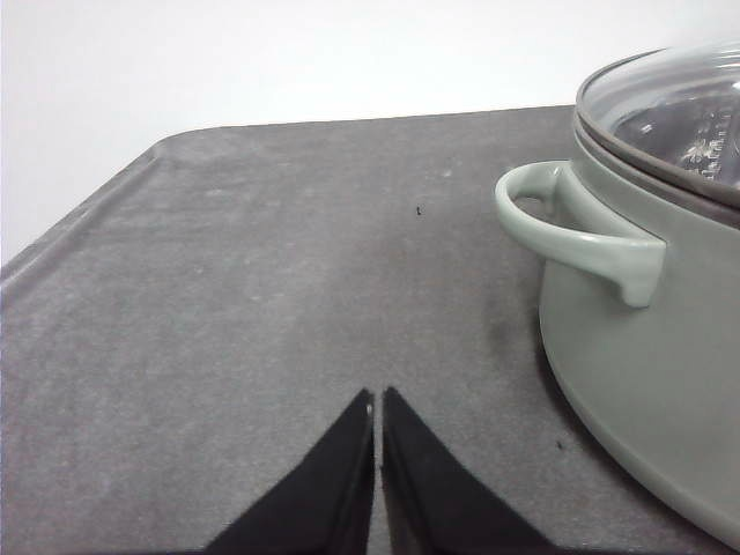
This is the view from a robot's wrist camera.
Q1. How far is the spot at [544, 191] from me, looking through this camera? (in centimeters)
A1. It's roughly 22.4 cm from the lens.

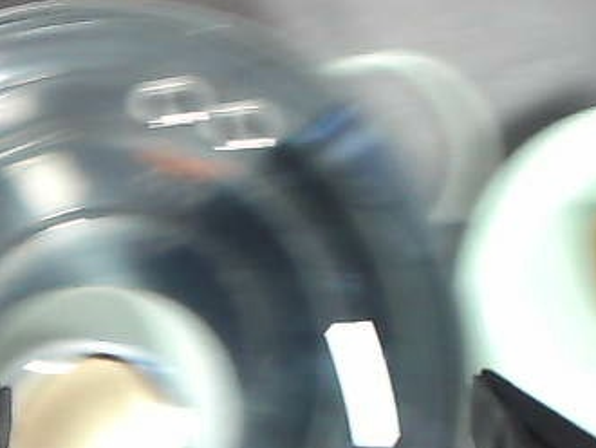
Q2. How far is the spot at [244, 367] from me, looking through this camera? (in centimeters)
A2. It's roughly 36.0 cm from the lens.

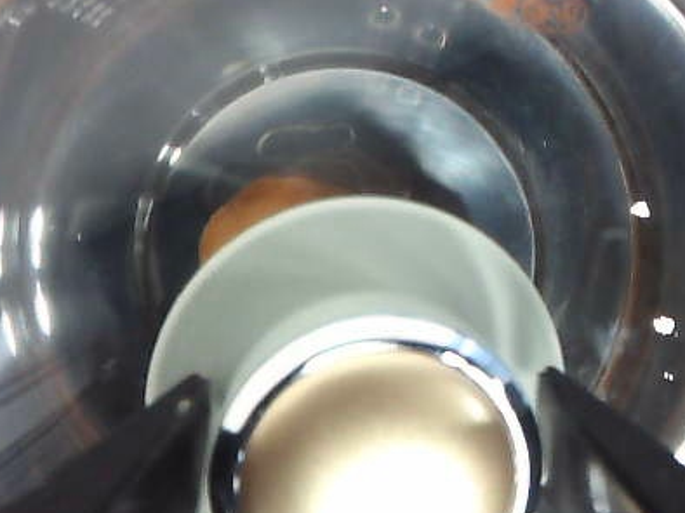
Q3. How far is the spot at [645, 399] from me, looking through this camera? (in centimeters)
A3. It's roughly 23.8 cm from the lens.

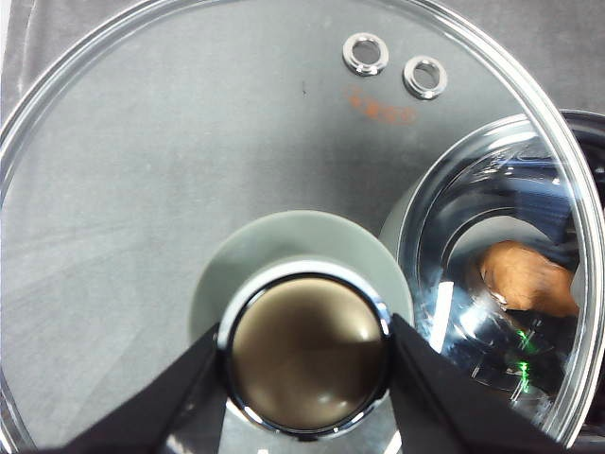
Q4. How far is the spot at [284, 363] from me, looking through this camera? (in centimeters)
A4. It's roughly 10.4 cm from the lens.

